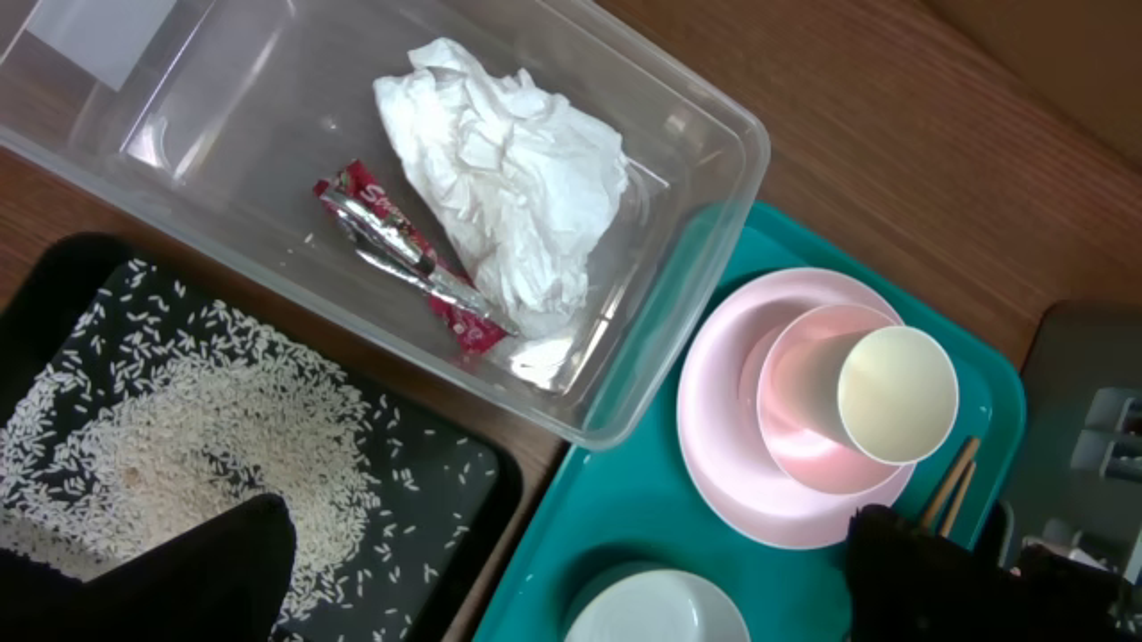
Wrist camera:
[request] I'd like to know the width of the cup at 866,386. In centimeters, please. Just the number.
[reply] 6.7
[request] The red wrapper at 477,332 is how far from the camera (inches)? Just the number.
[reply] 13.5
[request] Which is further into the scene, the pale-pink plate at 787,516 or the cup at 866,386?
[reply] pale-pink plate
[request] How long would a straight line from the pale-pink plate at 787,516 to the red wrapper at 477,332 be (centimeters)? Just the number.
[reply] 24.5
